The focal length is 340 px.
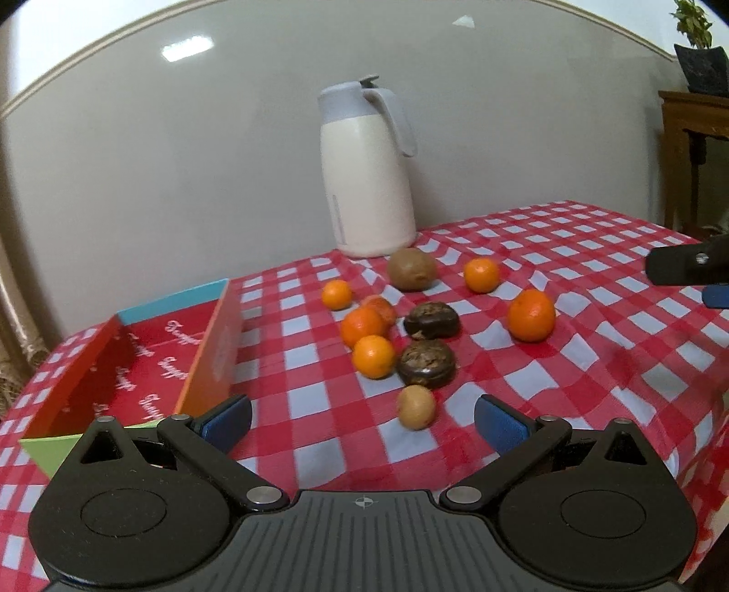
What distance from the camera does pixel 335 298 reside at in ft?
1.151

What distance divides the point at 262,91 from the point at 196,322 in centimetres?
39.0

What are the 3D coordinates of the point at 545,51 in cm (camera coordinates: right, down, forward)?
(41.1, -59.6, 51.2)

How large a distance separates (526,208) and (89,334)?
2.811 ft

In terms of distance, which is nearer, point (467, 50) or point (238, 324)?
point (238, 324)

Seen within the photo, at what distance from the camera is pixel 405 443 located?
189 mm

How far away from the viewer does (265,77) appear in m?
0.448

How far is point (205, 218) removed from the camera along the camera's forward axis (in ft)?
1.709

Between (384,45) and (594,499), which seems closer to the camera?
(594,499)

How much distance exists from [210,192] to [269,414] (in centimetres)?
43.3

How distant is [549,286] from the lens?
31.0 centimetres

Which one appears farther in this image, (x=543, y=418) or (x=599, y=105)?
(x=599, y=105)

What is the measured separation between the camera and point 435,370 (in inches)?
8.65

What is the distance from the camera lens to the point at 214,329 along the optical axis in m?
0.257

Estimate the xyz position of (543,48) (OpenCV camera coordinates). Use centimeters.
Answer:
(40.4, -60.0, 50.8)

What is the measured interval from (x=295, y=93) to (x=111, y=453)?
574 millimetres

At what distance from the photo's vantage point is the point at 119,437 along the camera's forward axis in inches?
2.79

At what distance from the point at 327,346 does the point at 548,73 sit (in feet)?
2.504

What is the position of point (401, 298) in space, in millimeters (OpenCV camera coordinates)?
(38, -16, 348)

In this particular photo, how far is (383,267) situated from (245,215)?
0.875 ft

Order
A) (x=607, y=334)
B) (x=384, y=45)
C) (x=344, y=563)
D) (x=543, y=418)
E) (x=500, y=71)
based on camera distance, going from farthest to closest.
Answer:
1. (x=500, y=71)
2. (x=384, y=45)
3. (x=607, y=334)
4. (x=543, y=418)
5. (x=344, y=563)

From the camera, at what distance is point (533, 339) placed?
0.781 feet

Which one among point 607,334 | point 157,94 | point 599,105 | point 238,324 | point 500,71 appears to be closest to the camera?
point 607,334
